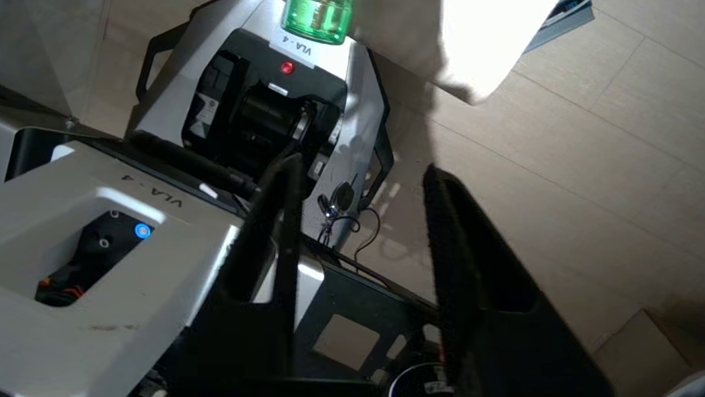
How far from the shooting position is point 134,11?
1.122 metres

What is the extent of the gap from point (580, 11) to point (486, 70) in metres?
0.781

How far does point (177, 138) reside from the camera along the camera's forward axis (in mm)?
992

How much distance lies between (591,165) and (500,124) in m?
0.272

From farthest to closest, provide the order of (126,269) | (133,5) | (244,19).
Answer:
(133,5), (244,19), (126,269)

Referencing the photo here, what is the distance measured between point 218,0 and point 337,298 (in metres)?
0.707

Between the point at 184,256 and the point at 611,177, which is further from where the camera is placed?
the point at 611,177

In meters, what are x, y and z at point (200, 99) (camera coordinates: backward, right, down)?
(-0.975, -0.350, -0.229)

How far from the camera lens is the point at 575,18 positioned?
0.987m

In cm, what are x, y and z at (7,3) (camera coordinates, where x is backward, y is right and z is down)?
(-112.9, -95.3, -54.0)

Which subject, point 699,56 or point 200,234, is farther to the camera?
point 699,56

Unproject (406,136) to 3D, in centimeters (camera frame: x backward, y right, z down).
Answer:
(-120.2, 14.7, -17.2)

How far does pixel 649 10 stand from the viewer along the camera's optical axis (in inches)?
38.87

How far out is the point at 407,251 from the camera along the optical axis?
138.7 cm

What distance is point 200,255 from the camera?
0.350 m

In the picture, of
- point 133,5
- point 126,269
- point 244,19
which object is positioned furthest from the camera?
point 133,5

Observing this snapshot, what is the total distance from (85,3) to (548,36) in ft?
3.893

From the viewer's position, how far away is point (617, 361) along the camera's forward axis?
4.552 ft

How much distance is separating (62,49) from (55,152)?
103.2 cm

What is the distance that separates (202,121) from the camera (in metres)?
1.012

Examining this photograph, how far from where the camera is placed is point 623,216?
4.111 ft

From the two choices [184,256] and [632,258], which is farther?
[632,258]

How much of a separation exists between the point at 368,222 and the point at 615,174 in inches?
27.07
